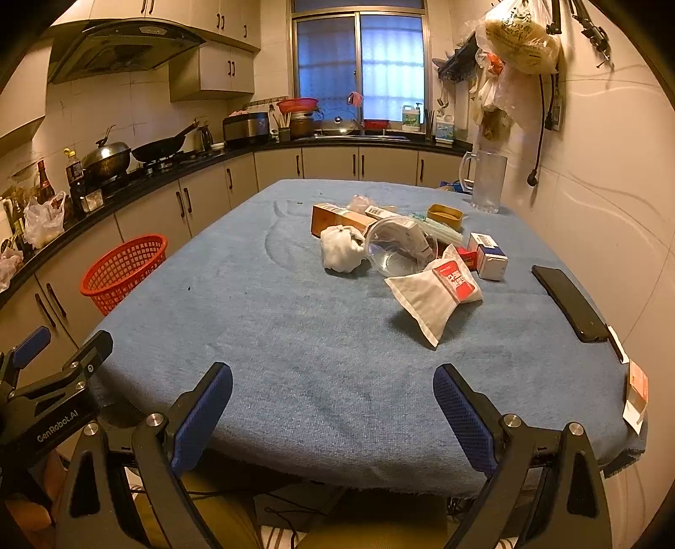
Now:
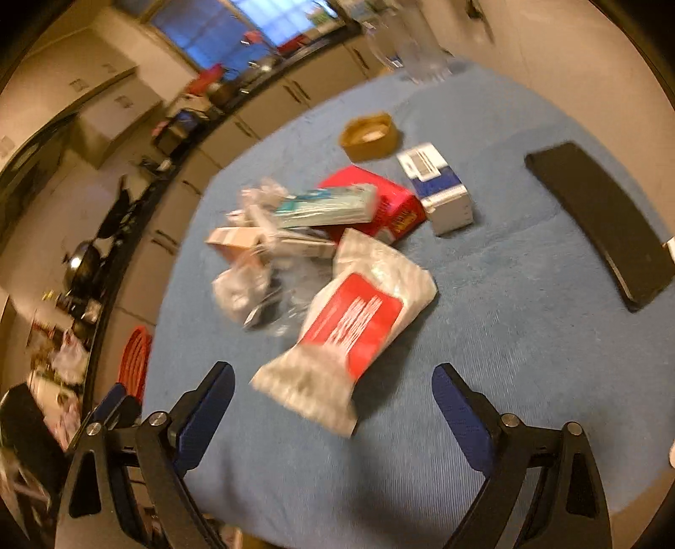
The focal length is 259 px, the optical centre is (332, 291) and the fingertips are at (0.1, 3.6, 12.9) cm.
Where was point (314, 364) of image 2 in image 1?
[440, 283]
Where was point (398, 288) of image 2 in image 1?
[471, 281]
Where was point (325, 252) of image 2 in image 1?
[421, 252]
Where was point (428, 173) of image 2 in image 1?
[488, 245]
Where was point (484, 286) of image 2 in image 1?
[506, 306]
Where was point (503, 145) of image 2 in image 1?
[522, 259]
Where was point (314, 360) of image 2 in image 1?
[440, 281]
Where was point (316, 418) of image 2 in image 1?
[419, 324]
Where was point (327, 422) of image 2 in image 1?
[423, 331]
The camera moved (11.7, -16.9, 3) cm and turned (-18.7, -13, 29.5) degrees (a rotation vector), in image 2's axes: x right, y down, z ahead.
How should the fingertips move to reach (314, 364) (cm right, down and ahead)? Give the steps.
Same point in image 1: (440, 283)
Lens distortion: small
Corrected for the turn = (440, 283) rotated by (18.7, 13, -29.5) degrees = (484, 105)
Shift in y = 105 − 364 = -259 px
Pixels from centre = 105 − 291 = -186 px
Depth = (focal length × move down − pixels from centre × move ahead) / shift = (259 × (-16.9) − (-186) × 3) / (-259) = (-4377.1 − (-558)) / (-259) = -3819.1 / (-259) = 14.7 cm
Right of the camera = (x − centre x) × depth / focal length = (314 − 332) × 14.7 / 259 = -1.0 cm
Down from the camera = (y − centre y) × depth / focal length = (364 − 291) × 14.7 / 259 = 4.1 cm
Offset = (right, down, depth) − fingertips = (-1.0, 4.1, 14.7) − (0.1, 3.6, 12.9) = (-1.1, 0.5, 1.8) cm
Between the fingers? no
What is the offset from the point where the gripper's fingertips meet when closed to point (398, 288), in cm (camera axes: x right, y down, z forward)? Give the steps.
Same point in image 1: (471, 281)
Lens distortion: too large to triangulate
Depth ≈ 16.2 cm
Right of the camera = (x − centre x) × depth / focal length = (398 − 332) × 16.2 / 259 = 4.1 cm
Down from the camera = (y − centre y) × depth / focal length = (288 − 291) × 16.2 / 259 = -0.2 cm
Offset = (right, down, depth) − fingertips = (4.1, -0.2, 16.2) − (0.1, 3.6, 12.9) = (4.0, -3.8, 3.3) cm
Between the fingers? no
